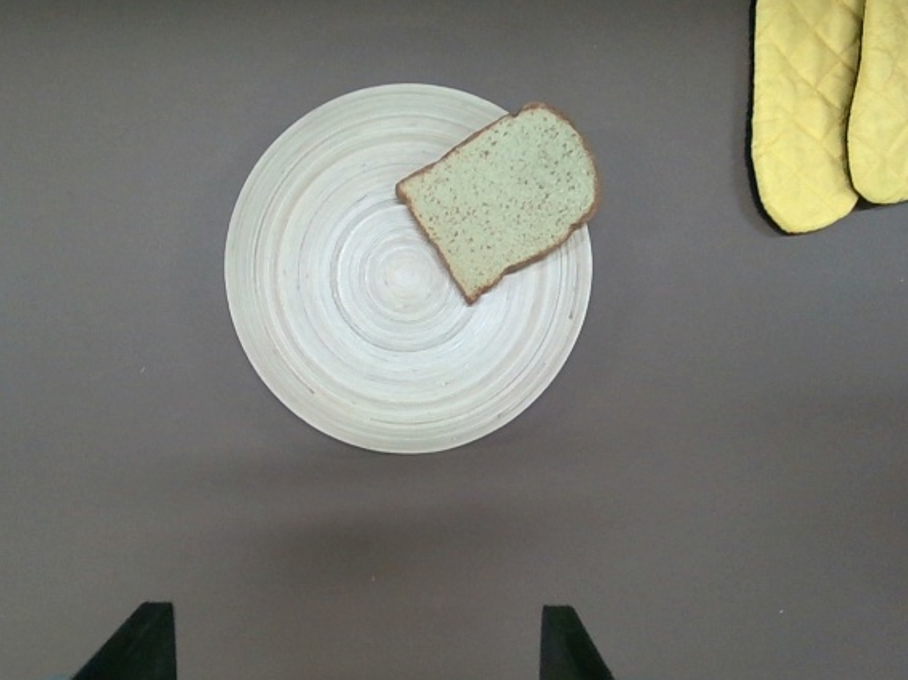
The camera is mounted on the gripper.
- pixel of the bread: <500, 199>
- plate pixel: <365, 312>
